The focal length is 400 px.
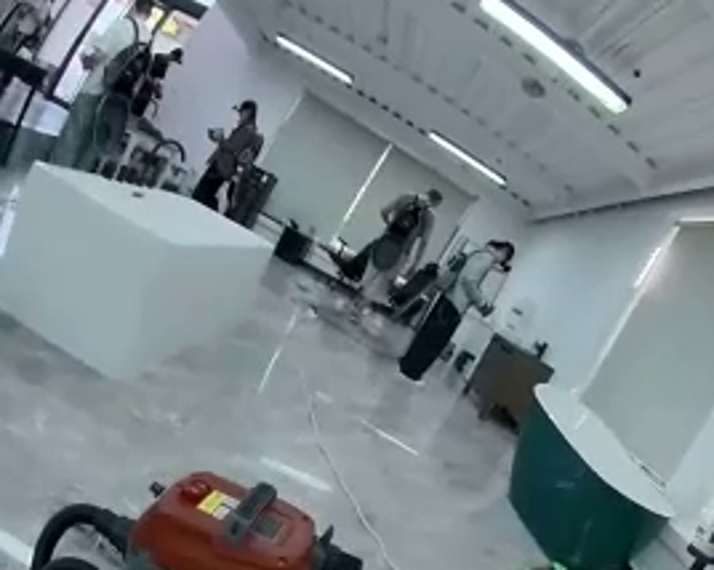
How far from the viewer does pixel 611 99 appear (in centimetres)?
226.4

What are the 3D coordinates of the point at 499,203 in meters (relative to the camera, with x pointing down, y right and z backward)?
(-1.133, 1.788, -5.188)

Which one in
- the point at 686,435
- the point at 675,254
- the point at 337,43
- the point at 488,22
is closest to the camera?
the point at 686,435

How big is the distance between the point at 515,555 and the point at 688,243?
2880 mm

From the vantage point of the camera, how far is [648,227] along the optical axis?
10.268 feet

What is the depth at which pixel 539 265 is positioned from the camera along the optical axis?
4875 millimetres

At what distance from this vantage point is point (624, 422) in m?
2.352

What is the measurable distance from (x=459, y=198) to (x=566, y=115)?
7.127 feet

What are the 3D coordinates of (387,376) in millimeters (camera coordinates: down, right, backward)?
(759, 230, -3406)

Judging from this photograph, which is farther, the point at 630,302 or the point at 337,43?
the point at 337,43

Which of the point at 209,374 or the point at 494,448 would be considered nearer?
the point at 209,374

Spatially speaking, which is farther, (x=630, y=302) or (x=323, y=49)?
(x=323, y=49)

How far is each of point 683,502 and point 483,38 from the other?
3.804 meters

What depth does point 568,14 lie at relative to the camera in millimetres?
2348

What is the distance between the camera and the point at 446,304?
3.493 metres

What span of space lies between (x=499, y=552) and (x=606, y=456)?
79.2 cm

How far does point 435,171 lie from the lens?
5.410 m

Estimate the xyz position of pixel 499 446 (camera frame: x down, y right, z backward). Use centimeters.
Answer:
(125.7, 104.1, -284.6)

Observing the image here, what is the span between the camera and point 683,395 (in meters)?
1.922

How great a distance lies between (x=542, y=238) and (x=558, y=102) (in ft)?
7.341

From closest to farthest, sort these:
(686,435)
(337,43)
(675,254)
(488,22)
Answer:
(686,435) → (675,254) → (488,22) → (337,43)

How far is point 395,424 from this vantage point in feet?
7.980

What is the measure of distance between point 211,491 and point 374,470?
126.7 cm
